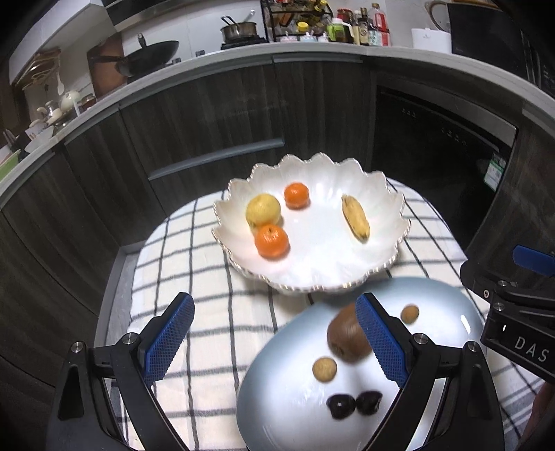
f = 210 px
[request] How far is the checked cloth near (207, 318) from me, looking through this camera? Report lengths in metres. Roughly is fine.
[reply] about 0.26 metres
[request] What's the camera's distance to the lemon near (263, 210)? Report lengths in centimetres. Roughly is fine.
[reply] about 31 centimetres
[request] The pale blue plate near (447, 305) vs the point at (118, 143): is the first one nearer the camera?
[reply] yes
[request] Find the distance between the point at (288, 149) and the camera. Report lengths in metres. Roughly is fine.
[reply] about 0.82 metres
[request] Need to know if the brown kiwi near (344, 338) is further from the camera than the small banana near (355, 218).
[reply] no
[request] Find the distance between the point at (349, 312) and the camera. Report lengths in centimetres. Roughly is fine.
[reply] about 19 centimetres
